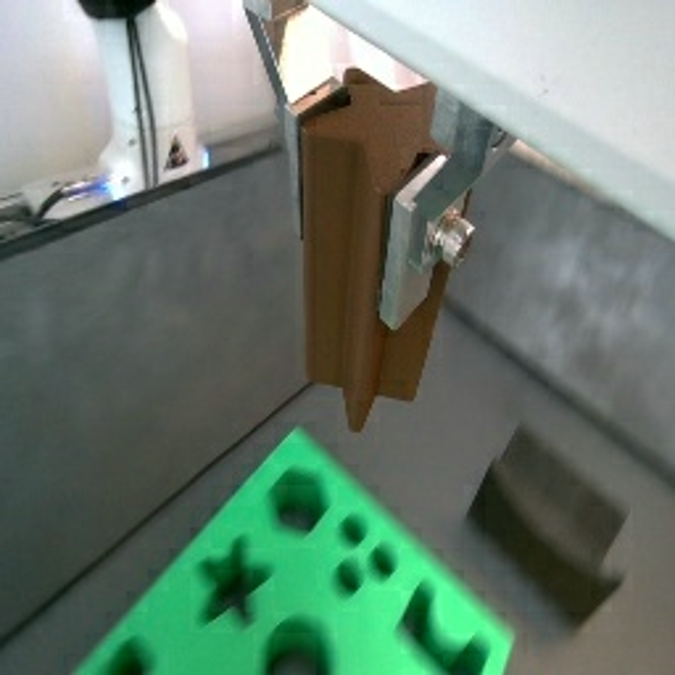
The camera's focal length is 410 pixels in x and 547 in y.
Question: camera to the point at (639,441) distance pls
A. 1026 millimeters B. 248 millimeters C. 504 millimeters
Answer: C.

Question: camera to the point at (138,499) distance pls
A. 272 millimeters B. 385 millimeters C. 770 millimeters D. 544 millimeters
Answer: B.

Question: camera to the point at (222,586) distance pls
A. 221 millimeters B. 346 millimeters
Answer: B.

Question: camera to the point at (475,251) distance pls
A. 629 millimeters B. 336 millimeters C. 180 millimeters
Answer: A.

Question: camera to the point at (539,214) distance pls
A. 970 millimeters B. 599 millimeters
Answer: B.

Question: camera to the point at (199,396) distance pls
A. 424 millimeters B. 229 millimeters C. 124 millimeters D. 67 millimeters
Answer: A.

